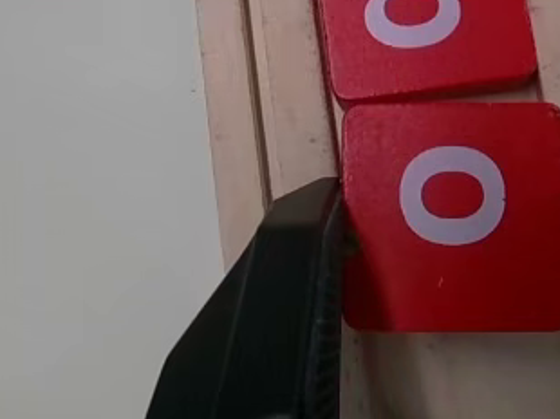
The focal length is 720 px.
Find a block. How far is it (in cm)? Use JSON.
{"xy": [454, 185], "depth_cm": 9.4}
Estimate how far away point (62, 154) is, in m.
0.119
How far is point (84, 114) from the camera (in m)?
0.120
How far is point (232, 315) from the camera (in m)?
0.069
